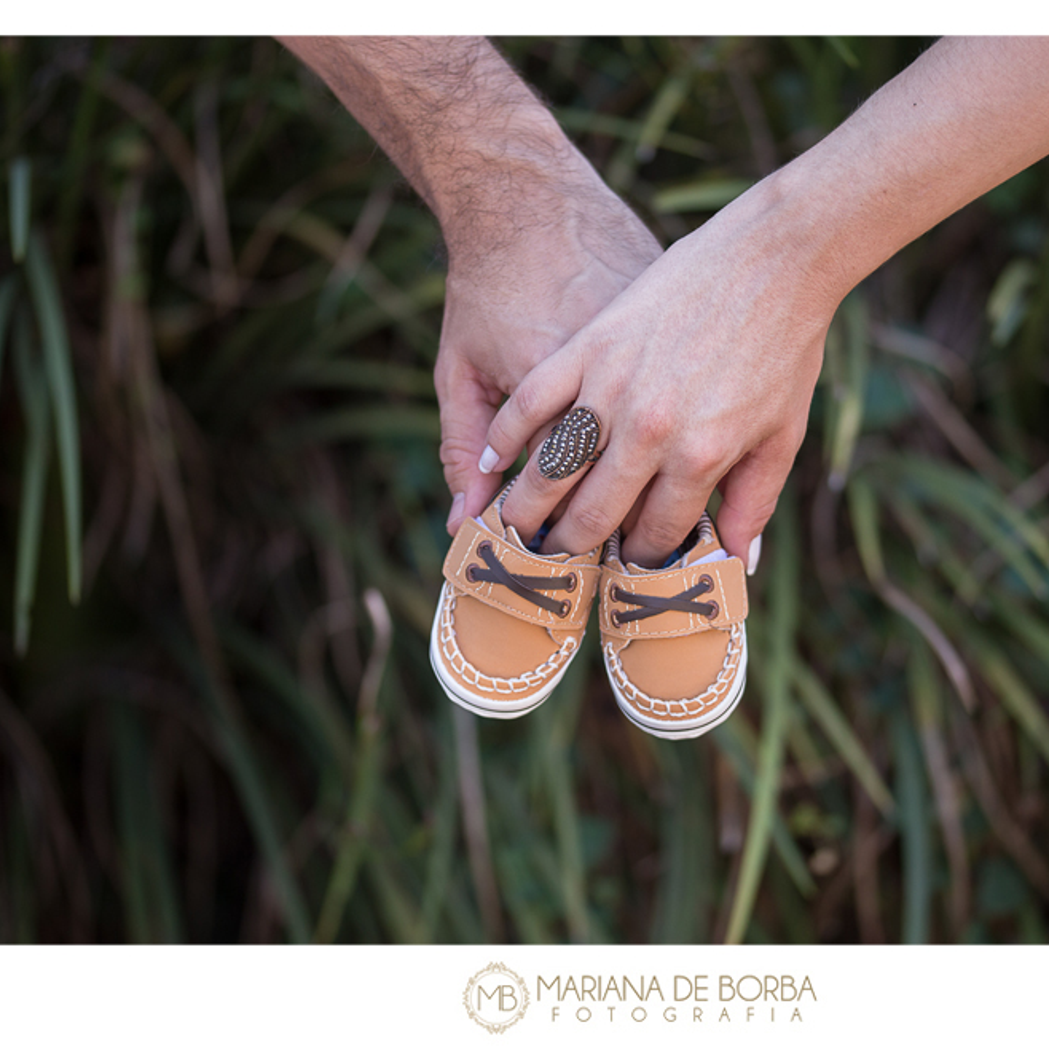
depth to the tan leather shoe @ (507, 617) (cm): 46
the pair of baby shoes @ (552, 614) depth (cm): 45
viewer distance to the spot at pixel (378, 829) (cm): 63
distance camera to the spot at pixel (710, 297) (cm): 42
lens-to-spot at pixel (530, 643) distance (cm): 46
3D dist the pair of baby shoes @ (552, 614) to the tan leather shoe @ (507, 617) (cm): 2
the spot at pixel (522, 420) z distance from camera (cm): 44
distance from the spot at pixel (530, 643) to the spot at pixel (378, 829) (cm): 22
